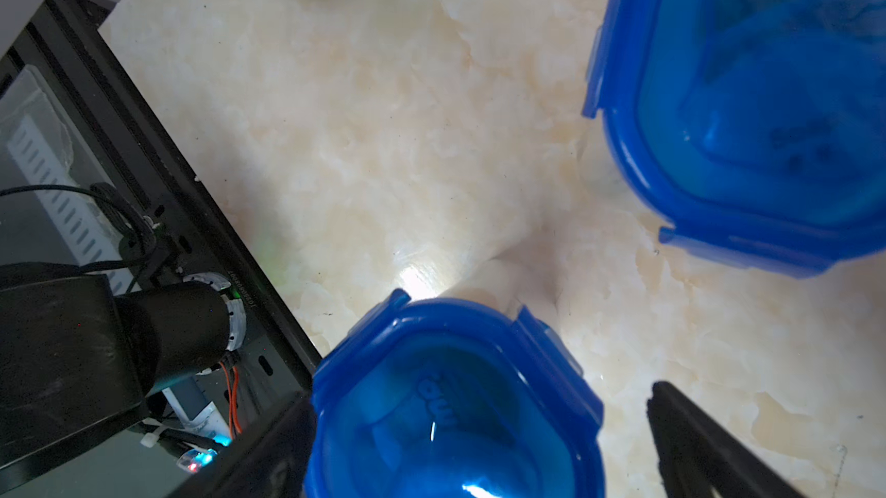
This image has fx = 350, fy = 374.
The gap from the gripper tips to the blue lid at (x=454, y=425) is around 0.009 m.
